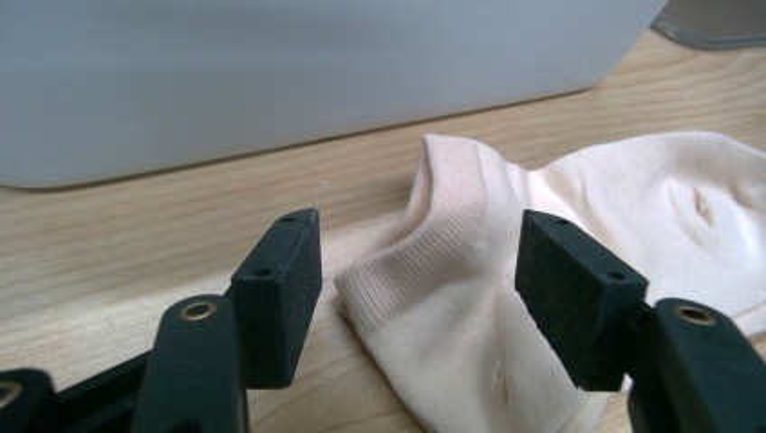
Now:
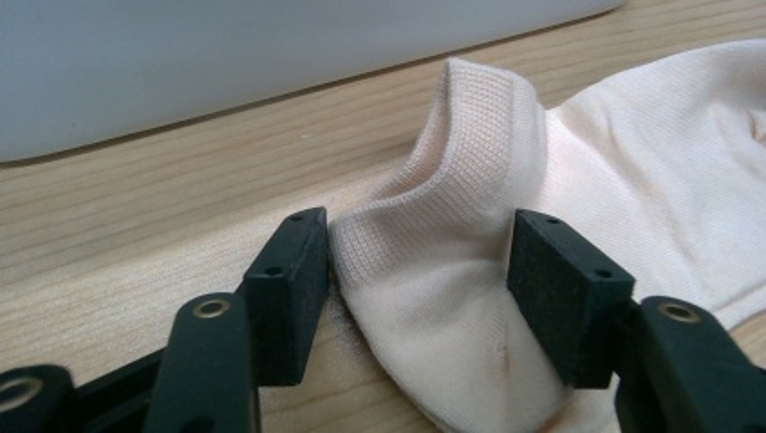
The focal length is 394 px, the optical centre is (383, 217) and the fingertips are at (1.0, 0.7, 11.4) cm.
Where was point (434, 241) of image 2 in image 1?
[435, 278]
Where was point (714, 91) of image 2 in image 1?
[668, 169]
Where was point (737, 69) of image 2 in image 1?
[686, 153]
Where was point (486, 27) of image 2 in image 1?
[484, 97]
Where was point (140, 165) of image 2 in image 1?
[169, 198]
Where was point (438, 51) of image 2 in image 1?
[439, 113]
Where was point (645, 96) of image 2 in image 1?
[613, 168]
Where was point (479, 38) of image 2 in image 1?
[476, 105]
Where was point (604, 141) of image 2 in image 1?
[578, 201]
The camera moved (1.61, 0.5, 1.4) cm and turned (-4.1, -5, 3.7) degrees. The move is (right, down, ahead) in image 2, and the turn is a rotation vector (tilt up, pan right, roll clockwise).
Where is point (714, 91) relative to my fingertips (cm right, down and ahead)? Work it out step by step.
Match in image 1: (668, 169)
Lens distortion: small
Without the rotation = (668, 169) rotated by (4.1, 5, -3.7) degrees = (723, 114)
Shift in y = 114 − 91 = 23 px
Pixels from centre = 114 − 217 = -103 px
Depth = (focal length × move down − pixels from centre × move ahead) / shift = (394 × 0.5 − (-103) × 1.4) / 23 = (197 − (-144.2)) / 23 = 341.2 / 23 = 14.8 cm
Right of the camera ≈ 12.6 cm
Down from the camera ≈ -4.8 cm
From the fingertips = (right, down, depth) − fingertips = (12.6, -4.8, 14.8) − (1.0, 0.7, 11.4) = (11.6, -5.5, 3.4) cm
Between the fingers? no
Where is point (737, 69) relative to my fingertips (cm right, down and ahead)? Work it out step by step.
Match in image 1: (686, 153)
Lens distortion: small
Without the rotation = (686, 153) rotated by (4.1, 5, -3.7) degrees = (744, 95)
Shift in y = 95 − 69 = 26 px
Pixels from centre = 95 − 217 = -122 px
Depth = (focal length × move down − pixels from centre × move ahead) / shift = (394 × 0.5 − (-122) × 1.4) / 26 = (197 − (-170.8)) / 26 = 367.8 / 26 = 14.1 cm
Right of the camera ≈ 12.8 cm
Down from the camera ≈ -5.4 cm
From the fingertips = (right, down, depth) − fingertips = (12.8, -5.4, 14.1) − (1.0, 0.7, 11.4) = (11.8, -6.1, 2.7) cm
Between the fingers? no
